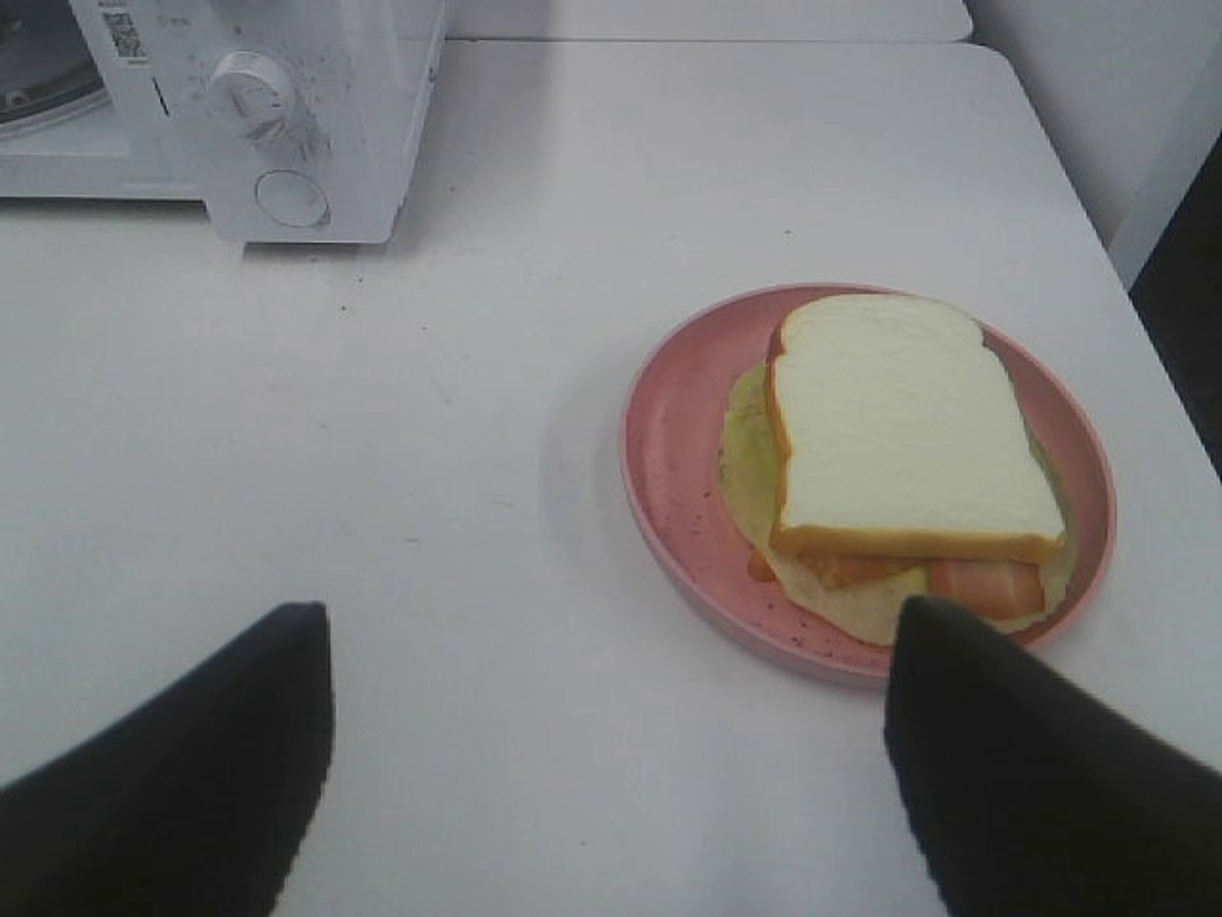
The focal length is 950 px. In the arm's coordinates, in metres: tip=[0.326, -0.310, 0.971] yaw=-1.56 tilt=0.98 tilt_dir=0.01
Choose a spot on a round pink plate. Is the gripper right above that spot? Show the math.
Round pink plate: pixel (659, 480)
Spot straight below the gripper: below the image
Error right in the image: about 0.029 m
Error up in the image: about 0.180 m
Image right, in the arm's axes = (cos(yaw), sin(yaw)) = (cos(-1.56), sin(-1.56)) = (0.011, -1.000)
Image up, in the arm's axes = (-sin(yaw), cos(yaw)) = (1.000, 0.011)
Move = error right * image right + error up * image up = 0.029 * (0.011, -1.000) + 0.180 * (1.000, 0.011) = (0.180, -0.027) m
New position = tip + move = (0.326, -0.310) + (0.180, -0.027) = (0.506, -0.337) m
Distance to move = sqrt(0.180^2 + (-0.027)^2) = 0.182 m
Lined up (within 0.02 m)? 0.182 >= 0.02, so no
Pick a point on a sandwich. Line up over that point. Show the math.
Sandwich: pixel (907, 430)
Spot straight below the gripper: below the image
Error right in the image: about 0.127 m
Error up in the image: about 0.178 m
Image right, in the arm's axes = (cos(yaw), sin(yaw)) = (cos(-1.56), sin(-1.56)) = (0.011, -1.000)
Image up, in the arm's axes = (-sin(yaw), cos(yaw)) = (1.000, 0.011)
Move = error right * image right + error up * image up = 0.127 * (0.011, -1.000) + 0.178 * (1.000, 0.011) = (0.179, -0.125) m
New position = tip + move = (0.326, -0.310) + (0.179, -0.125) = (0.505, -0.435) m
Distance to move = sqrt(0.179^2 + (-0.125)^2) = 0.218 m
Already lined up (within 0.02 m)? 0.218 >= 0.02, so no
